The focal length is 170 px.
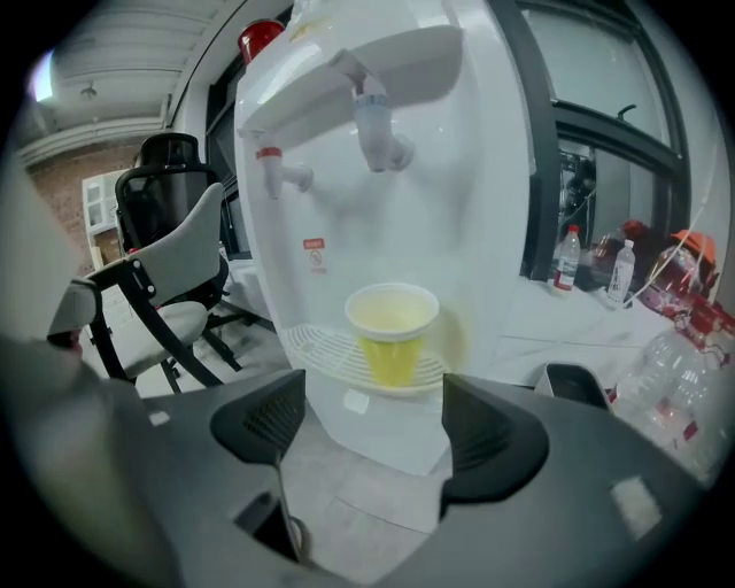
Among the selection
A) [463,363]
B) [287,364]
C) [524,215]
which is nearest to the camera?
[524,215]

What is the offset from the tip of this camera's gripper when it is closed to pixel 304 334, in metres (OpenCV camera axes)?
(-0.095, 0.016, 0.144)

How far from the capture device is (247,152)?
155 mm

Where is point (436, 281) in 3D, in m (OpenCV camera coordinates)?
(0.061, -0.007, 0.155)

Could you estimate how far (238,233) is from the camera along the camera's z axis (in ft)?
5.104

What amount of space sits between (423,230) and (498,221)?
6.2 centimetres

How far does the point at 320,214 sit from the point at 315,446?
66.8 centimetres

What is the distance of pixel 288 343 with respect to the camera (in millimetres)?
244

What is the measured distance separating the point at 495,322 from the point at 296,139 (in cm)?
27.4

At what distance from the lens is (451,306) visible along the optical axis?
6.11 inches

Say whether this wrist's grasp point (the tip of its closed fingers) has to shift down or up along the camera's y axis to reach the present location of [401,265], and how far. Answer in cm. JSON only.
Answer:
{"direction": "up", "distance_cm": 7.6}

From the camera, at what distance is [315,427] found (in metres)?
0.496

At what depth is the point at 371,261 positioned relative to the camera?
177 mm

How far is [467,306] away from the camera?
140 millimetres

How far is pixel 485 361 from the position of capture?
137mm

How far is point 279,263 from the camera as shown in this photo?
223mm

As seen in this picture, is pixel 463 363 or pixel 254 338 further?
pixel 254 338

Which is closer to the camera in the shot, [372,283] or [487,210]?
[487,210]

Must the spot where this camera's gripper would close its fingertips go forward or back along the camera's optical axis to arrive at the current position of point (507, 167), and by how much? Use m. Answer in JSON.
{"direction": "back", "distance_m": 0.027}

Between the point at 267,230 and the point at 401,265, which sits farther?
the point at 267,230

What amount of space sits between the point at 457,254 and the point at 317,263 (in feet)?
0.516

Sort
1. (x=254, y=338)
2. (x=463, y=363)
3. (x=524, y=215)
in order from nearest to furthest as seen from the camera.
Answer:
(x=524, y=215) → (x=463, y=363) → (x=254, y=338)

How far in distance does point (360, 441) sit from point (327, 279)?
41.1 centimetres

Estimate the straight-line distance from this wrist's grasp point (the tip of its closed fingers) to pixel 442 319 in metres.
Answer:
0.102

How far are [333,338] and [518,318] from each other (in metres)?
0.278

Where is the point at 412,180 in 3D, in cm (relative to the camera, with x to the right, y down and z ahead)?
(3.5, -9.2, 13.1)

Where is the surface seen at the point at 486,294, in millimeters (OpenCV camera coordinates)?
(90, 4, 121)
